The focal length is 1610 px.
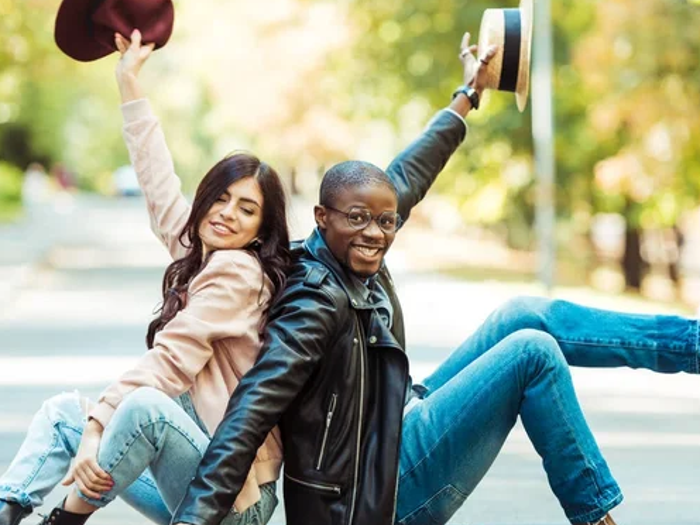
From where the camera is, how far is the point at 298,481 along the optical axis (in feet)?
14.9

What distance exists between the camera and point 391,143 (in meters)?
46.0

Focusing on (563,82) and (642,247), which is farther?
(642,247)

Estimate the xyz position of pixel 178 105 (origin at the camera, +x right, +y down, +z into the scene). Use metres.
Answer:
(-8.19, -7.52, 77.08)

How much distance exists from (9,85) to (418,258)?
1035cm

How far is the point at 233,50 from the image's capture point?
48634mm

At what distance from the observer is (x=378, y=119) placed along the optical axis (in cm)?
3740

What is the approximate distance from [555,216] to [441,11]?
224 inches

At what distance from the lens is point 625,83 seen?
2507 cm

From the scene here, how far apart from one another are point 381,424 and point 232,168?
919 mm

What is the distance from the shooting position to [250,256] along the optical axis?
15.6 ft

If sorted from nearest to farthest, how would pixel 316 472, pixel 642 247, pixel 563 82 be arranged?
pixel 316 472, pixel 563 82, pixel 642 247

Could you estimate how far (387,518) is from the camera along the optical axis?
454 centimetres

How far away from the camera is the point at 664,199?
2920cm

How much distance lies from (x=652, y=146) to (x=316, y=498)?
2240 centimetres

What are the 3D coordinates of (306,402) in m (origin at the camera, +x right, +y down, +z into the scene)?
(-0.12, 0.40, 4.56)

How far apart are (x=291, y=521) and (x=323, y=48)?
38.9m

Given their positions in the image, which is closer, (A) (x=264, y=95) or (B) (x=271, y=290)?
(B) (x=271, y=290)

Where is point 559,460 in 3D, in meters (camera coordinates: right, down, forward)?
(0.62, 0.58, 4.73)

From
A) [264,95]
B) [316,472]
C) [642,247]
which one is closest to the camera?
[316,472]

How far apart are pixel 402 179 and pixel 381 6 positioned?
2706 cm

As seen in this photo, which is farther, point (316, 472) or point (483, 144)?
point (483, 144)

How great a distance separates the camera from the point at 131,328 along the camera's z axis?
18616 millimetres
